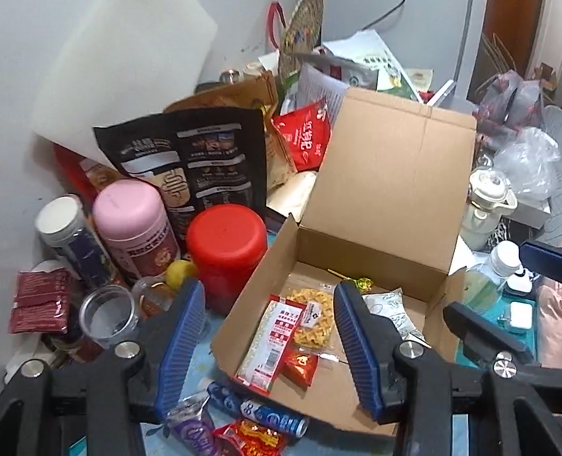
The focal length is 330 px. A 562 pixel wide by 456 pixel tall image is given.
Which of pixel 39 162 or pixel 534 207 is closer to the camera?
pixel 39 162

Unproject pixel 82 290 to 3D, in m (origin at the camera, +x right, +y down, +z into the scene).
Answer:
(-0.261, 0.089, 0.378)

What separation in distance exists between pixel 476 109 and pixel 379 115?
449mm

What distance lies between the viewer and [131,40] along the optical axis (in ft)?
1.32

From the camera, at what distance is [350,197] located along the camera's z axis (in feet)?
1.55

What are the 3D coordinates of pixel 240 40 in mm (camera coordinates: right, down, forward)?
(-94, -449, 699)

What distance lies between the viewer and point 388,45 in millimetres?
863

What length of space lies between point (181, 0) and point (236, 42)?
0.833 feet

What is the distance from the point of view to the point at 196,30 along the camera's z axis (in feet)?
1.68

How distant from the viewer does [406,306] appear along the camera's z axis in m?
0.48

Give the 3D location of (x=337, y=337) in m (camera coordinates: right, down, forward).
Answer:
(0.082, 0.159, 0.456)

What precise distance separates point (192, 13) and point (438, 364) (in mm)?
620

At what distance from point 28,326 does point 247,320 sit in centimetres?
30.2

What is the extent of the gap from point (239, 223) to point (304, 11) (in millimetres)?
486

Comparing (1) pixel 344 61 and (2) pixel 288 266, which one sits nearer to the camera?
(2) pixel 288 266

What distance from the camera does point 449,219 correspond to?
0.43 metres

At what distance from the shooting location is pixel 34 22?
267 mm

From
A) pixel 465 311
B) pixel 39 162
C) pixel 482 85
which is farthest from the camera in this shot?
pixel 482 85

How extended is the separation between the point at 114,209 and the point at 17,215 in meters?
0.15

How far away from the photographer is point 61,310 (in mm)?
350

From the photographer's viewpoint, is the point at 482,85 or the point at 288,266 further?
the point at 482,85

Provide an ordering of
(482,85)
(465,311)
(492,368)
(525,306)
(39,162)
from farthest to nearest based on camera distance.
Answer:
(482,85)
(525,306)
(39,162)
(465,311)
(492,368)

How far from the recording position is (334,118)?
0.57m
